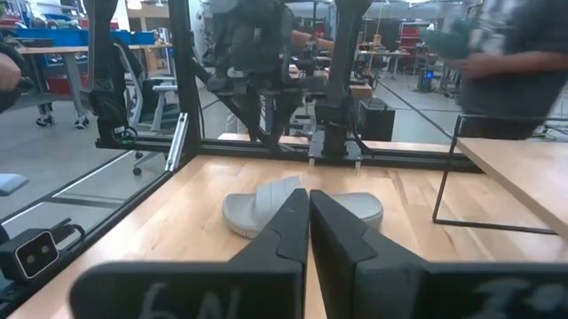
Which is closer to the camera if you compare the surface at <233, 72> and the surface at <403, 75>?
surface at <233, 72>
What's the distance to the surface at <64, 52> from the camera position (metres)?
3.20
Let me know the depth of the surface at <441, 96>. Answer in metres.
4.93
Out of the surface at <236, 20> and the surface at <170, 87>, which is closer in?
surface at <236, 20>
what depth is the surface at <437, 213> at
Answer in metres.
0.50
